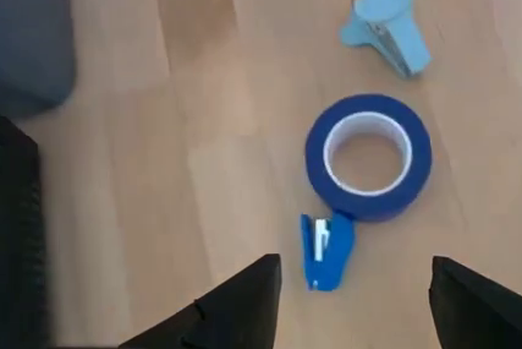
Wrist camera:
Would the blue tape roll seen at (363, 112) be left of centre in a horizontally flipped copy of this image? yes
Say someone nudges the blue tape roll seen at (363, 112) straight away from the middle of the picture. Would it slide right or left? right
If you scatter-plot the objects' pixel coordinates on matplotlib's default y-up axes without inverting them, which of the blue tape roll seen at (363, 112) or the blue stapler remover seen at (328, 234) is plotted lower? the blue tape roll
